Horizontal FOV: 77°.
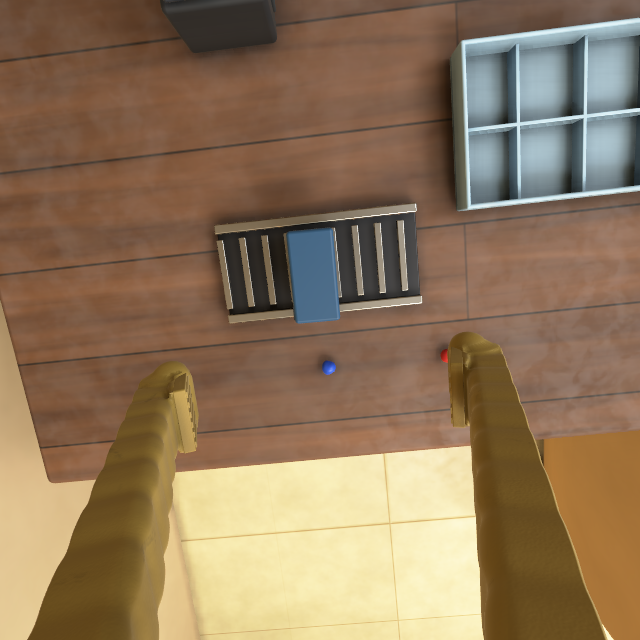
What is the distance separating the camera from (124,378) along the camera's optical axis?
0.539m

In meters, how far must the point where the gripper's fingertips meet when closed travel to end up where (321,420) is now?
0.331

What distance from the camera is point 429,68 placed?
46.0 centimetres

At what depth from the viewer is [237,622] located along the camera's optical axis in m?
1.635

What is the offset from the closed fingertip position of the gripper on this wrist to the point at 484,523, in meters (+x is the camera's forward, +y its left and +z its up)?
(-0.141, -0.036, -0.011)

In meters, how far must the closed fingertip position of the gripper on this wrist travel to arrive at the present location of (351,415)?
0.329

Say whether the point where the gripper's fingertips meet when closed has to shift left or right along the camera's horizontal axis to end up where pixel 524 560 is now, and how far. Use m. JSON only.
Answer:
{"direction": "right", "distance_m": 0.039}

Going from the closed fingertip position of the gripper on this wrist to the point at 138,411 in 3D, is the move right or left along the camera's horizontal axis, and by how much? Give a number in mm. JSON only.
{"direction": "left", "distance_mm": 79}

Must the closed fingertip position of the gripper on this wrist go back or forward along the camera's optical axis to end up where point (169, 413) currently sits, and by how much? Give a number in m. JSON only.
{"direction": "back", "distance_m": 0.050}

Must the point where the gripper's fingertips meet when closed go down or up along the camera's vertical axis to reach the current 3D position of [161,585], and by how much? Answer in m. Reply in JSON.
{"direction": "down", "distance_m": 0.037}

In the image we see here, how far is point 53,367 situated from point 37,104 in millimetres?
323

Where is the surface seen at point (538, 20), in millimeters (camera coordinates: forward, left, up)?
(449, -243, 333)

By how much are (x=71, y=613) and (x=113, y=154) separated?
0.519 metres

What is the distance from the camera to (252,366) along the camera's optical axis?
533mm

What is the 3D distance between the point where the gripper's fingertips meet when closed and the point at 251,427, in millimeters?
350

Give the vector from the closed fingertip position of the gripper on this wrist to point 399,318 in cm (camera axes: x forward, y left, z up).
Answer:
(28.6, -10.1, 3.6)

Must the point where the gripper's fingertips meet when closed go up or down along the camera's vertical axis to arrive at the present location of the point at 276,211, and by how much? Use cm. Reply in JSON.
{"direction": "up", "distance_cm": 16.7}

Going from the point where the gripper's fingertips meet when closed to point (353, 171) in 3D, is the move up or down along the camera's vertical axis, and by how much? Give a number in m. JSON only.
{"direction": "up", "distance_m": 0.212}

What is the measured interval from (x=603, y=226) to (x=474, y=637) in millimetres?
1823

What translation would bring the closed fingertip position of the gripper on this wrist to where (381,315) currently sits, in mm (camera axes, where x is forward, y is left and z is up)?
(285, -78, 40)
